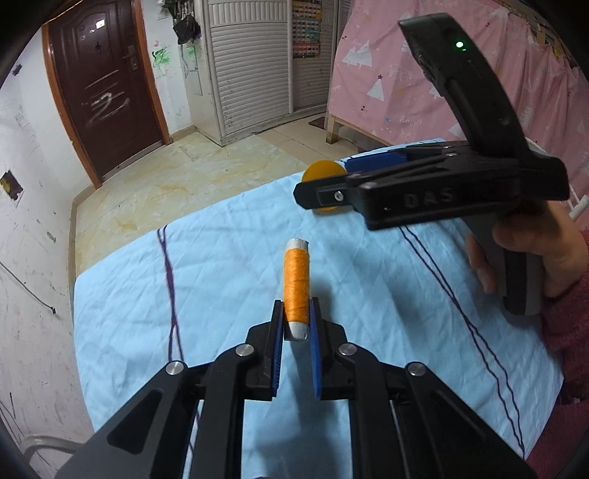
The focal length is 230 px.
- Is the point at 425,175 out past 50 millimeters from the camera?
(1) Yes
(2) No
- 1
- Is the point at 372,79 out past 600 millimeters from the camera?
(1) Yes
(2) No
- 1
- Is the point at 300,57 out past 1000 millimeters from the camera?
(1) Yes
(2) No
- 1
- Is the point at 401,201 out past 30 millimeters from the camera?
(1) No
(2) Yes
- 2
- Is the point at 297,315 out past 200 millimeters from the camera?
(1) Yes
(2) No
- 2
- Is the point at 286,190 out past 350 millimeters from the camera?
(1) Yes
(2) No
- 2
